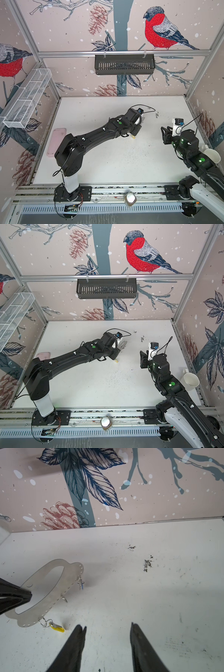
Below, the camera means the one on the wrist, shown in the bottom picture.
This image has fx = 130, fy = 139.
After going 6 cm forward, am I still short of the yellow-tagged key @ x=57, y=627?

yep

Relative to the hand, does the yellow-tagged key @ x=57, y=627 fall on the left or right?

left

